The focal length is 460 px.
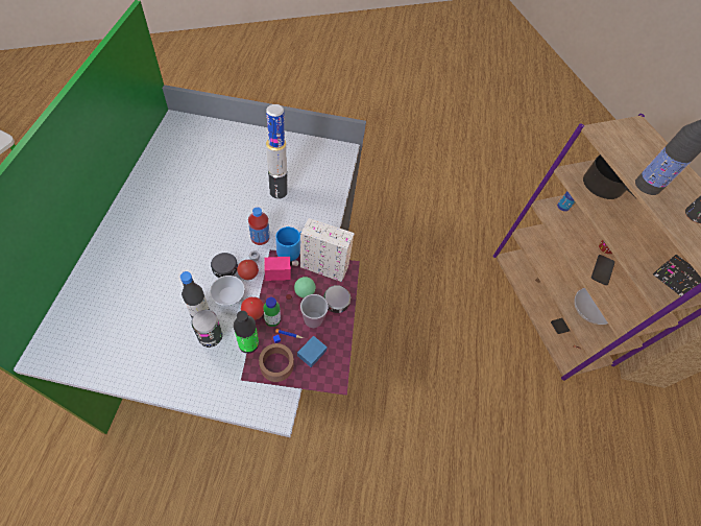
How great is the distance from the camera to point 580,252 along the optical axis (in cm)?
208.2

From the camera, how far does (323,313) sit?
1398 mm

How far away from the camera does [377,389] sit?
6.991 feet

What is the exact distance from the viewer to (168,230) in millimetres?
1554

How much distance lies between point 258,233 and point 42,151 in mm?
645

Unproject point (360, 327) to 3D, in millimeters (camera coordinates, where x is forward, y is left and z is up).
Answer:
(2291, -45, -319)

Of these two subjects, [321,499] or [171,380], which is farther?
[321,499]

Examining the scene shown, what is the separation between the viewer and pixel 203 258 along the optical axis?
1508 mm

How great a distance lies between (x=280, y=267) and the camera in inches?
56.78

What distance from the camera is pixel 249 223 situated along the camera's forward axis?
4.844 feet

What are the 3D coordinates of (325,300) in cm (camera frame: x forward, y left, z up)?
(143.2, 7.9, -11.6)

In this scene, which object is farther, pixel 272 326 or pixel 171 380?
pixel 272 326

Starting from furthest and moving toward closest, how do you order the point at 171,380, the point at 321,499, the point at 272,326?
the point at 321,499
the point at 272,326
the point at 171,380

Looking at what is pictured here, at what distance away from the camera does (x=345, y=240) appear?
4.481ft

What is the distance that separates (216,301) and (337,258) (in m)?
0.399

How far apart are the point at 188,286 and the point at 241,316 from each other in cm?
17.3

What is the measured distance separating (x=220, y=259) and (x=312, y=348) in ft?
1.393

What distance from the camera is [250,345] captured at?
1307 millimetres

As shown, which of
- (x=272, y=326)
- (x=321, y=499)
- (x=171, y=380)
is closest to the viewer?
(x=171, y=380)

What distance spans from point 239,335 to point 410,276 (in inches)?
54.83

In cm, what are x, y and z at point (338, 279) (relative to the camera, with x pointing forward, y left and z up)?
(150.5, 4.2, -5.3)

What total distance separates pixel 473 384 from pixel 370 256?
0.829m
